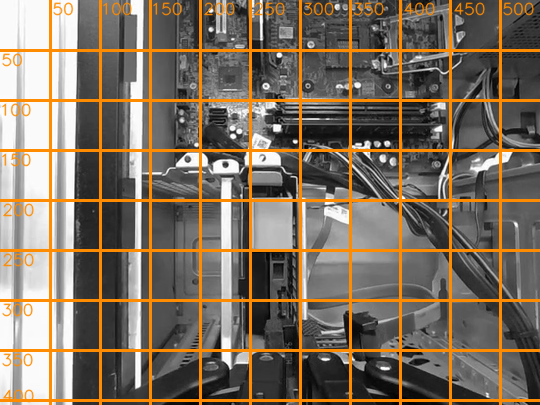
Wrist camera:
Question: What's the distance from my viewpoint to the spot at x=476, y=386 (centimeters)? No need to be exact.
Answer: 21

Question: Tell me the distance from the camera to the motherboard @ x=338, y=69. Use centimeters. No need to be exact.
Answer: 31

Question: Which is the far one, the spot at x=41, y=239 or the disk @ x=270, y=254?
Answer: spot at x=41, y=239

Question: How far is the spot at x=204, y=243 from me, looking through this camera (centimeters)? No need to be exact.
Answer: 31

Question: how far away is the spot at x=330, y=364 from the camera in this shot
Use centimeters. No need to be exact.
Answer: 11

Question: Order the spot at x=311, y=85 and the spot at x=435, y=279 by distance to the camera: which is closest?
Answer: spot at x=435, y=279

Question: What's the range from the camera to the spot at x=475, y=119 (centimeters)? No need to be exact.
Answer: 32

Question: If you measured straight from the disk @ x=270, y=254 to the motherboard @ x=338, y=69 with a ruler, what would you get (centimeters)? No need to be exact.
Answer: 22

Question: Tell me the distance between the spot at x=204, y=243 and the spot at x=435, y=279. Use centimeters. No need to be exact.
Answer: 20

